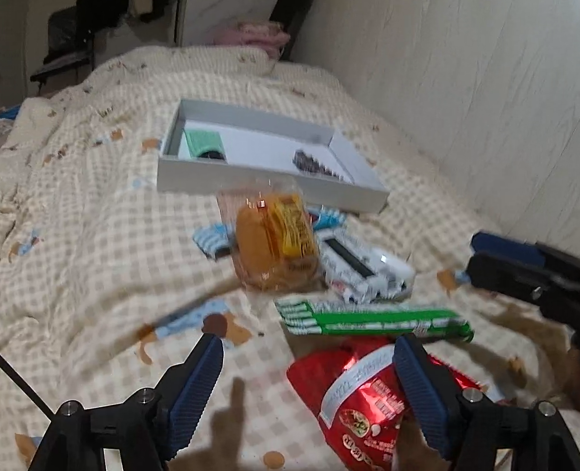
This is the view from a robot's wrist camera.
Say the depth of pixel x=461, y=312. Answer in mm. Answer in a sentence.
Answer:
Pixel x=461, y=312 lies at roughly 203 millimeters from the camera.
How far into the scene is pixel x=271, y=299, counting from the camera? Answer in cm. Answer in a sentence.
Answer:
The depth of pixel x=271, y=299 is 18.8 centimeters.
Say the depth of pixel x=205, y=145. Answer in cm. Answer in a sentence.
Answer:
In this image, the depth of pixel x=205, y=145 is roughly 30.9 centimeters.
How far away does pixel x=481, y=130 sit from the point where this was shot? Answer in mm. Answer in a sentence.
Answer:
Looking through the camera, pixel x=481, y=130 is about 603 millimeters away.
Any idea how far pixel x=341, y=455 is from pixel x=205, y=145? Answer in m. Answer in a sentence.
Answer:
Going straight from pixel x=341, y=455 to pixel x=205, y=145 covers 0.315 meters.
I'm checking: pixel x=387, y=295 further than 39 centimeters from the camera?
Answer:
No
